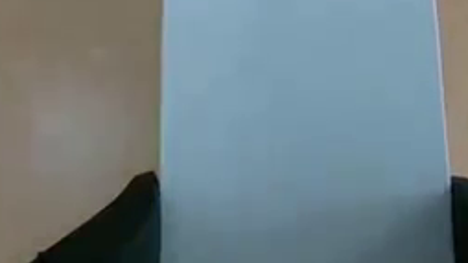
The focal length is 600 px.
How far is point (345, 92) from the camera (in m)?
0.105
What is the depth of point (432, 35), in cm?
10.9
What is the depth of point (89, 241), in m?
0.078
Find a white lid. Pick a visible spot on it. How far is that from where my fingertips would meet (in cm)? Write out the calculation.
Where the fingertips would meet: at (324, 216), depth ≈ 10.9 cm
White lid: at (303, 94), depth ≈ 10.4 cm
Ahead = object depth - fingertip depth = 10.4 - 10.9 = -0.5 cm
Right of the fingertips ≈ -0.4 cm
Down from the fingertips ≈ -2.2 cm
Straight-line distance = sqrt(ahead^2 + right^2 + down^2) = sqrt((-0.5)^2 + (-0.4)^2 + (-2.2)^2) = 2.3 cm
